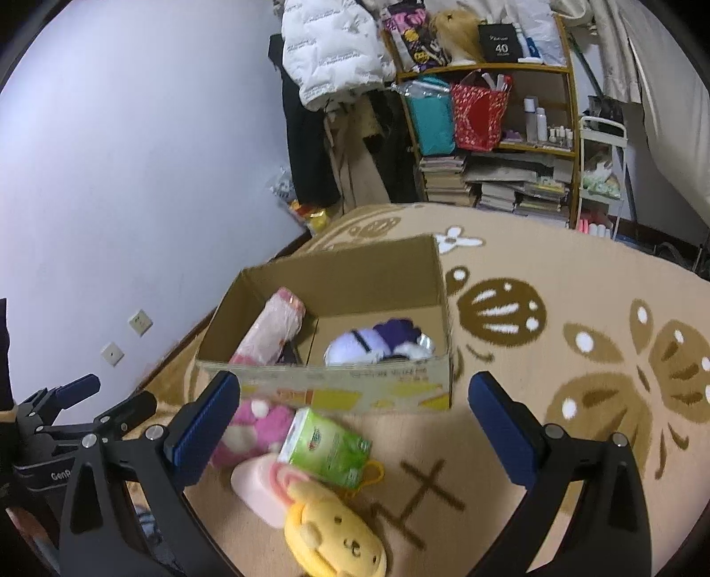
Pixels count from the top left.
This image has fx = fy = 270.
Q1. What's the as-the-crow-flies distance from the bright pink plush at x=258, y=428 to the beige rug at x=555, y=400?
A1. ~11.6 inches

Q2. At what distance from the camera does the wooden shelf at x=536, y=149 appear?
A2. About 27.9 inches from the camera.

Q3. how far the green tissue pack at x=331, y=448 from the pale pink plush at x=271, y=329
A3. Straight line: 6.2 inches.

